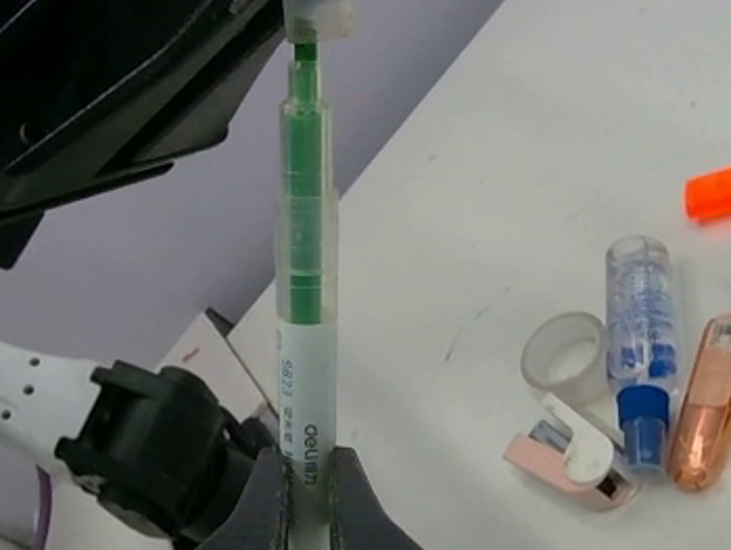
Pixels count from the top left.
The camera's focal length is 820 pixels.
1. Find the distance between the point at <42, 262> and the camera. No need to be exact. Answer in a sentence.
From the lens, the point at <42, 262> is about 710 mm away.
2. From the camera's point of view, is the point at <303, 410> or the point at <537, 295> farther away? Answer in a sentence.
Between the point at <303, 410> and the point at <537, 295>, the one that lies farther from the camera is the point at <537, 295>.
3. Need depth of the point at <78, 398> from the camera. No need to be exact. Answer in a sentence.
In camera coordinates, the point at <78, 398> has a depth of 441 mm.
4. What's the depth of the point at <264, 15> in this frame? No need to be exact. Answer in a sentence.
The estimated depth of the point at <264, 15> from the camera is 128 mm.
5. Which object has the greater depth, the point at <134, 15> or the point at <475, 214>? Answer in a sentence.
Between the point at <134, 15> and the point at <475, 214>, the one lying at greater depth is the point at <475, 214>.
6. how far is it the point at <303, 410> to the point at <42, 262>
No need to be exact. Answer in a sentence.
The actual distance between the point at <303, 410> and the point at <42, 262> is close to 639 mm.
7. dist the point at <537, 295> to the point at <475, 214>? No need to be exact. Answer in a sentence.
The straight-line distance between the point at <537, 295> and the point at <475, 214> is 113 mm.
